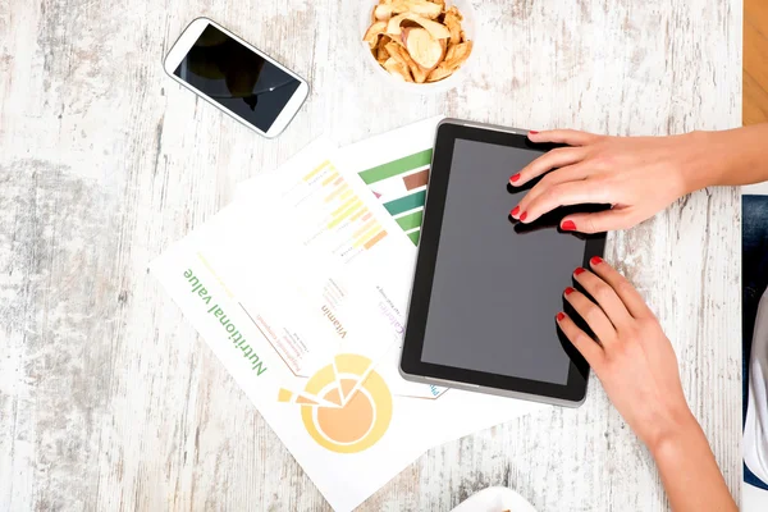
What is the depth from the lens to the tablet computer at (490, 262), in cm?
66.4
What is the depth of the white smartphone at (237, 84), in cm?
70.5
